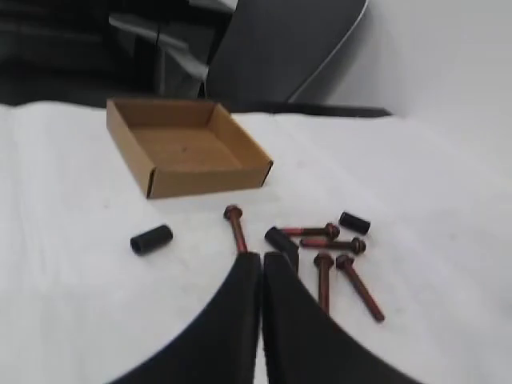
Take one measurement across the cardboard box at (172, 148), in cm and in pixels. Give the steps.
True size ≈ 16.8 cm
Edges: (118, 148), (262, 148)
Size in pixels = 262 - 118 = 144 px
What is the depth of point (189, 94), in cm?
174.7
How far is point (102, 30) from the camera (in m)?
2.719
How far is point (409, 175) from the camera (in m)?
0.666
